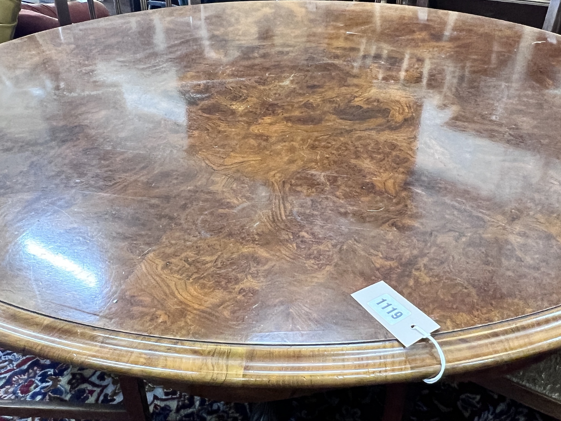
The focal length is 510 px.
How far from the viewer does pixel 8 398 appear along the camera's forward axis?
4.18 ft

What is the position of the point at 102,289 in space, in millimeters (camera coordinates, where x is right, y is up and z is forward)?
(-181, -81, 533)

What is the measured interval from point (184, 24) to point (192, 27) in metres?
0.03

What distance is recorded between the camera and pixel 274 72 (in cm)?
108

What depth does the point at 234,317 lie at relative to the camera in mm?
497

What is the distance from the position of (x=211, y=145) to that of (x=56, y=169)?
221 millimetres

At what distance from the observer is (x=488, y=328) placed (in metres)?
0.48

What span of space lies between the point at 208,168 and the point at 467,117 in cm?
46

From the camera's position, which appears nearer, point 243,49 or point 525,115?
point 525,115

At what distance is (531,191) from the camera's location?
2.16ft

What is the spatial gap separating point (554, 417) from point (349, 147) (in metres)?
0.52

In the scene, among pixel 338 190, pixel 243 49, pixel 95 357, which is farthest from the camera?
pixel 243 49

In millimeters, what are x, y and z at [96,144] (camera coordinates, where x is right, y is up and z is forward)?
(-283, 102, 800)

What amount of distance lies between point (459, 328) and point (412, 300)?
0.05 m

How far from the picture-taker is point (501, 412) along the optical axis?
119cm

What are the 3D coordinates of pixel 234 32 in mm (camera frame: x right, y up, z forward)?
(-120, 464, 1332)

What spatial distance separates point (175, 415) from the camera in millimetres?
1217

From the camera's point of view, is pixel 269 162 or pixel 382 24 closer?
pixel 269 162

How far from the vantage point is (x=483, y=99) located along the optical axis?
93cm

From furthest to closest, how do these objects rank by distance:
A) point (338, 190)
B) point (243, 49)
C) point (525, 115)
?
point (243, 49) > point (525, 115) > point (338, 190)

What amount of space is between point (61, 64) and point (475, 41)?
0.96 m

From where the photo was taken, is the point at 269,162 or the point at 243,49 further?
the point at 243,49

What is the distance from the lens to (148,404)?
3.98 ft
